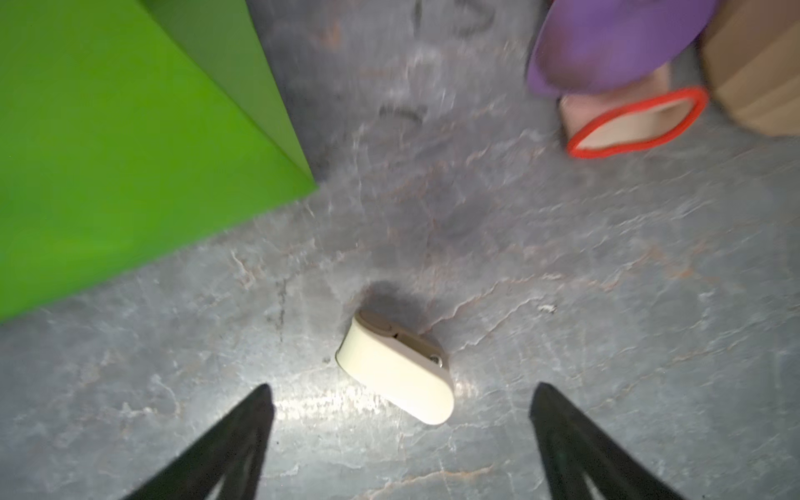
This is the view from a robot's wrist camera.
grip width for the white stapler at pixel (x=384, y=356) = 0.04 m
